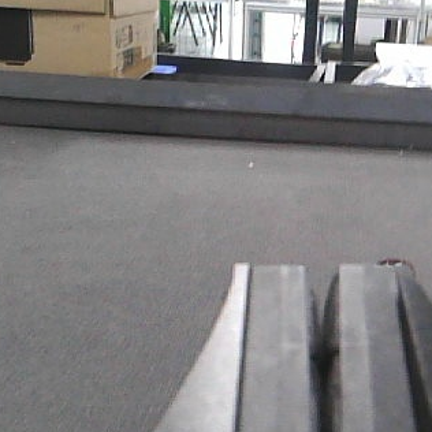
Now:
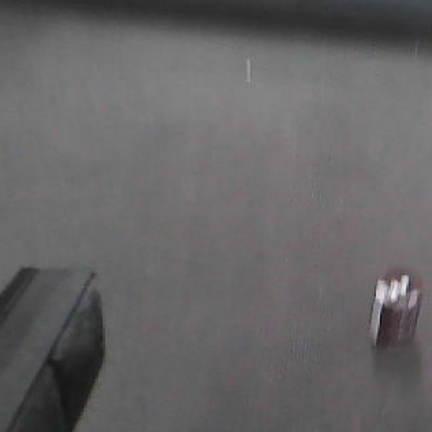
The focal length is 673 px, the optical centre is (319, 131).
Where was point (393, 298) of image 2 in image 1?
hidden
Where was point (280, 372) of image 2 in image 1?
hidden
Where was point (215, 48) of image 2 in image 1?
[220, 153]
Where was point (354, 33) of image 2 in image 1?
[344, 140]
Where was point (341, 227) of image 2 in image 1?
[339, 258]
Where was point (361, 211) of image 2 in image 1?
[358, 248]
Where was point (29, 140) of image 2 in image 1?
[55, 207]
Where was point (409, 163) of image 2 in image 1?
[399, 219]
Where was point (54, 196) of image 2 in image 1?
[77, 241]
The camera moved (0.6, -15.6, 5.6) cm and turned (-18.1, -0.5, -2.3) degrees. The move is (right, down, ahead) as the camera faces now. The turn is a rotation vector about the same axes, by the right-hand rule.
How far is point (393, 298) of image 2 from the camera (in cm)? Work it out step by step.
In image 1: hidden, so can't triangulate
Depth: about 44.5 cm
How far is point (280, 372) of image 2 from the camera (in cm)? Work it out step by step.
In image 1: hidden, so can't triangulate
Depth: about 42.9 cm
